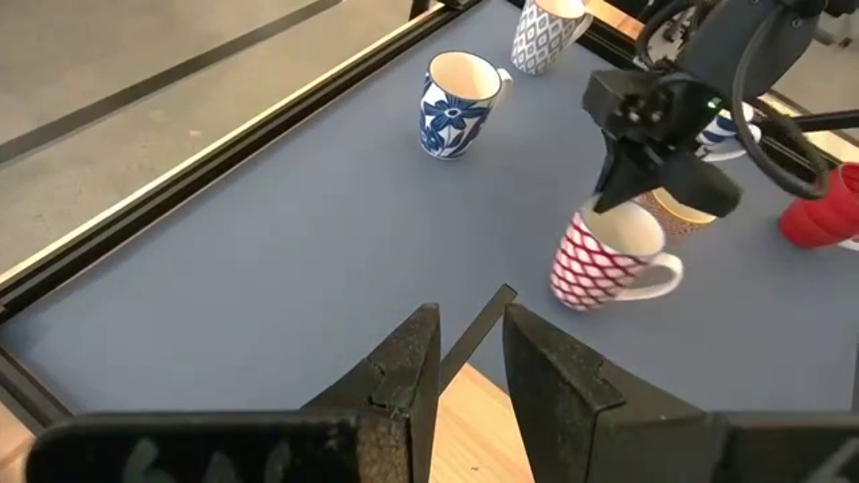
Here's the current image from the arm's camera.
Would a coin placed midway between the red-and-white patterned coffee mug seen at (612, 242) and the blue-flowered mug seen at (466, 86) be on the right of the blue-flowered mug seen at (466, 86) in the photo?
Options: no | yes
yes
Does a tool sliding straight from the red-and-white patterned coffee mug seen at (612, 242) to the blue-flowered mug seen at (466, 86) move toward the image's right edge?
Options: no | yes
no
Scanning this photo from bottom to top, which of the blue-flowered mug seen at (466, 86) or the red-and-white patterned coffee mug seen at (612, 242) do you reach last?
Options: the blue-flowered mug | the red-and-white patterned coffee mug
the blue-flowered mug
